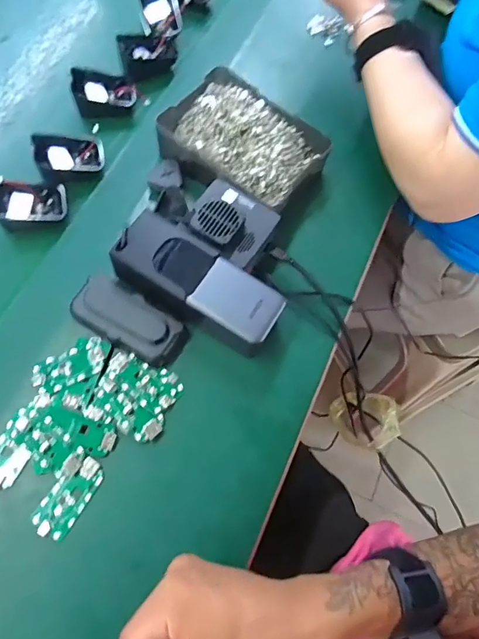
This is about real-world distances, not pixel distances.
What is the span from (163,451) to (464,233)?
0.422 m

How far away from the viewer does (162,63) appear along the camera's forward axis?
562mm

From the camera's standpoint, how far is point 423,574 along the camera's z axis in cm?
30.5

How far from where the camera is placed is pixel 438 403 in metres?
1.165

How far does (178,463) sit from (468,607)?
239mm

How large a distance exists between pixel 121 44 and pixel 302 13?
0.254m

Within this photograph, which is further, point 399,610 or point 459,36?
point 459,36

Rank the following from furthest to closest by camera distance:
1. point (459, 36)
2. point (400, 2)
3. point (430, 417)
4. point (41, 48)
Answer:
point (430, 417), point (400, 2), point (41, 48), point (459, 36)

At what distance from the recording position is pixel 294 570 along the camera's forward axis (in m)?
0.494

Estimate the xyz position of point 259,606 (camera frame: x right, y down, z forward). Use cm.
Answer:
(1.2, 17.0, 26.8)

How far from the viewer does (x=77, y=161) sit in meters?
0.489

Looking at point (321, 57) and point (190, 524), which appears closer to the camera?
point (190, 524)

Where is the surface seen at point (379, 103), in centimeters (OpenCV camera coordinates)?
(14.2, -21.9, 45.8)

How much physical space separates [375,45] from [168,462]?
0.457m

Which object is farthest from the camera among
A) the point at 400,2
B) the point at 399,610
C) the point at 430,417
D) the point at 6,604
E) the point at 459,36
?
the point at 430,417

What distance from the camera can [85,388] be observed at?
39.8 cm

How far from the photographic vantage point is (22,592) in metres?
0.349

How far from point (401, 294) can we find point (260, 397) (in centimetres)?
32.7

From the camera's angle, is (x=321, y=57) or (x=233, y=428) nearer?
(x=233, y=428)

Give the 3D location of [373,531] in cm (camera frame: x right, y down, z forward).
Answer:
(15.6, 24.7, 52.7)

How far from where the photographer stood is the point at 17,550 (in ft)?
1.168

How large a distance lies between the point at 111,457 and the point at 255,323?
16.8 centimetres

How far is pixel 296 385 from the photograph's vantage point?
1.387 feet
